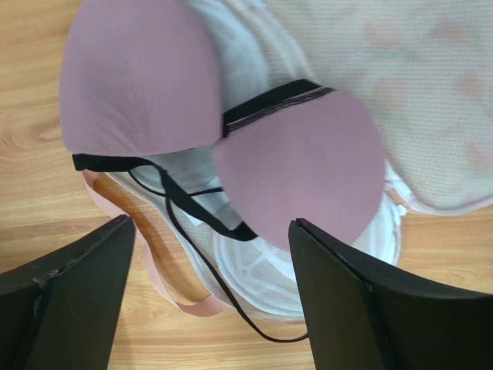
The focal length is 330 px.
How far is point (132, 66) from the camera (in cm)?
24.2
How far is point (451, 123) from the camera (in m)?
0.246
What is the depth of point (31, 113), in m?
0.300
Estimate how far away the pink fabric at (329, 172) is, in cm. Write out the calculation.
Physical size ≈ 12.1 cm
Edge pixels: (233, 205), (385, 153)
Size in pixels = √((385 − 233)² + (205 − 153)²) = 161 px
Depth = focal length × physical size / size in pixels = 330 × 12.1 / 161 = 24.8 cm
